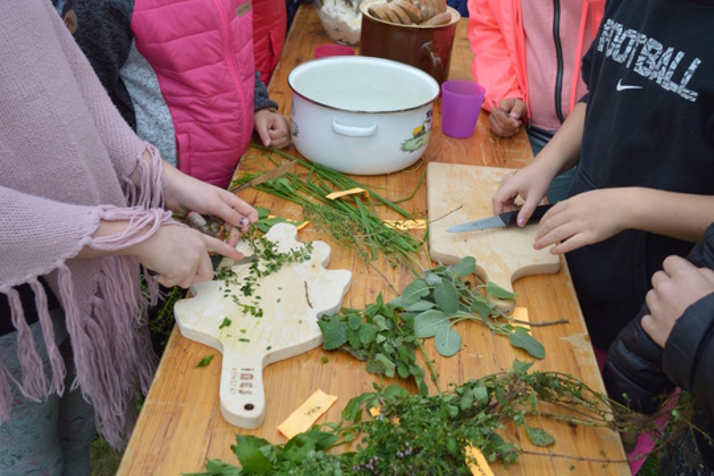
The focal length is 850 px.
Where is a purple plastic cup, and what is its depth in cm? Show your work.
Position in the image: (460, 107)
Edge pixels: (456, 138), (464, 81)
Size in pixels = √((464 − 456)² + (138 − 81)²) = 58 px
True size ≈ 11.3 cm
Distance = focal length × true size / size in pixels = 850 × 11.3 / 58 = 165.6 cm
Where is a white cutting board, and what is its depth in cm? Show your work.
Position in the image: (269, 329)
Edge pixels: (221, 411), (321, 242)
Size in pixels = √((321 − 221)² + (411 − 242)²) = 196 px
True size ≈ 27.1 cm
Distance = focal length × true size / size in pixels = 850 × 27.1 / 196 = 117.5 cm
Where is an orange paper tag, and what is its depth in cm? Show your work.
Position in the image: (307, 414)
Edge pixels: (283, 434), (333, 396)
Size in pixels = √((333 − 283)² + (434 − 396)²) = 63 px
True size ≈ 8.1 cm
Distance = focal length × true size / size in pixels = 850 × 8.1 / 63 = 109.3 cm
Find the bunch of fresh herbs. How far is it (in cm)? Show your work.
Position in the image: (344, 210)
Edge pixels: (255, 147), (419, 254)
Size in pixels = √((419 − 255)² + (254 − 147)²) = 196 px
True size ≈ 32.5 cm
Distance = focal length × true size / size in pixels = 850 × 32.5 / 196 = 140.9 cm
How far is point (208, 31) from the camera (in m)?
1.42
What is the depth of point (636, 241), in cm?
134.2
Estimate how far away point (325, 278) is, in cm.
125.1
